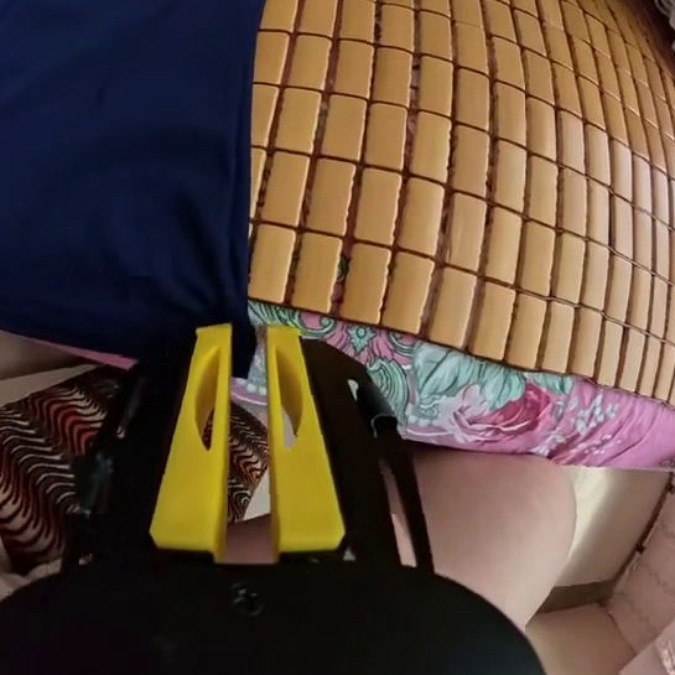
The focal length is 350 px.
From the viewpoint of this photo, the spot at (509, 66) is 17.1 centimetres away.
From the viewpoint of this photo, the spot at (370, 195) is 17.1 centimetres away.
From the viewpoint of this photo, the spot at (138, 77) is 13.6 centimetres away.
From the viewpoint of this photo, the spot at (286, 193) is 16.7 centimetres away.
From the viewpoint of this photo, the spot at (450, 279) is 18.0 centimetres away.
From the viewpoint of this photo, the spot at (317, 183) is 16.9 centimetres away.
